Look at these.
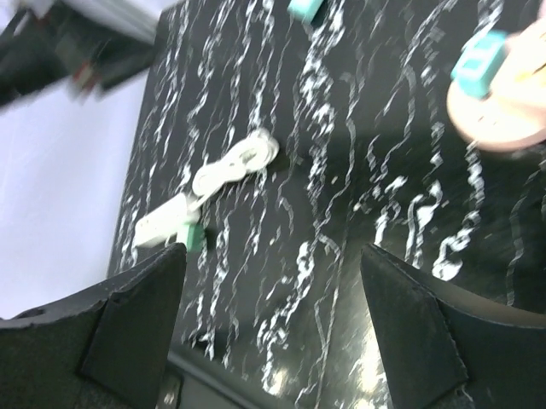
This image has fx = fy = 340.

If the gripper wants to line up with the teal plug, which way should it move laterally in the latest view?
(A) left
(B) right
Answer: (A)
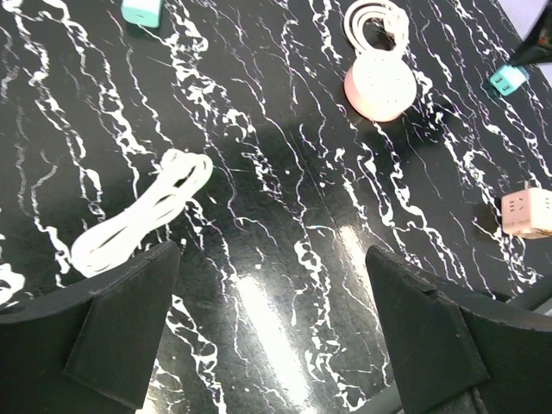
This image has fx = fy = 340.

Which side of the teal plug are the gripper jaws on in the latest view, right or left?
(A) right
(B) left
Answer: (A)
